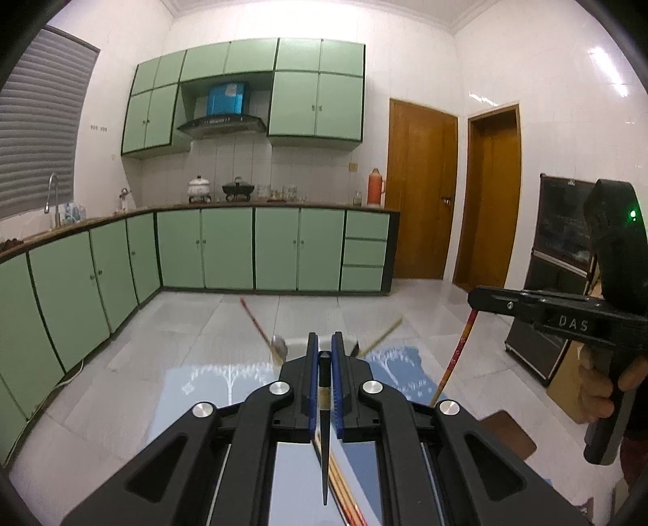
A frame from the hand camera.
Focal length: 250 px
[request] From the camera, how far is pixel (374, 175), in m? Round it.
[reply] About 2.0 m.
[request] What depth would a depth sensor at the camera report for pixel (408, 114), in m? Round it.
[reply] About 2.2 m.
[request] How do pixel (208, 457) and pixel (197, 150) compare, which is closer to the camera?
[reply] Pixel (208, 457).
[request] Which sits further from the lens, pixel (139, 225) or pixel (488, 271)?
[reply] Pixel (488, 271).
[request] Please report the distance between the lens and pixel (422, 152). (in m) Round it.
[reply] About 2.3 m.
